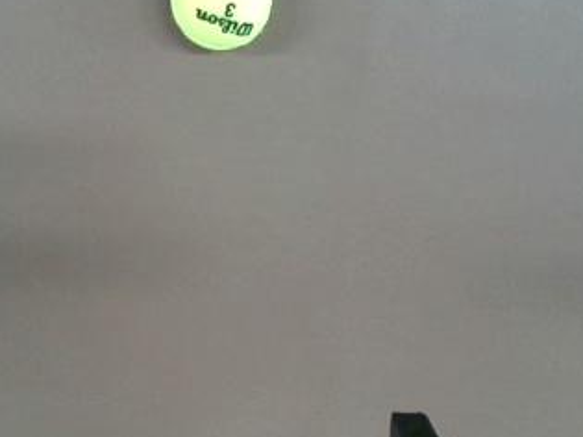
<question>How far is it from the spot at pixel (x=30, y=152) over to the spot at pixel (x=508, y=17)?
a) 0.20 metres
b) 0.37 metres</question>
<answer>b</answer>
<question>What's the depth of the spot at pixel (x=491, y=326) in this frame?
a) 0.59 metres
b) 0.35 metres</question>
<answer>a</answer>
<question>Distance, the spot at pixel (x=221, y=219) to the spot at pixel (x=123, y=384)?
a) 0.07 metres
b) 0.16 metres
c) 0.34 metres
d) 0.74 metres</question>
<answer>b</answer>
<question>How much distance separates the camera from the spot at pixel (x=30, y=152)?
a) 0.91 metres
b) 1.57 metres
c) 0.53 metres
d) 2.71 metres</question>
<answer>c</answer>
<question>Find the distance between the spot at pixel (x=147, y=58) and the camera.
a) 1.06 metres
b) 0.52 metres</question>
<answer>b</answer>
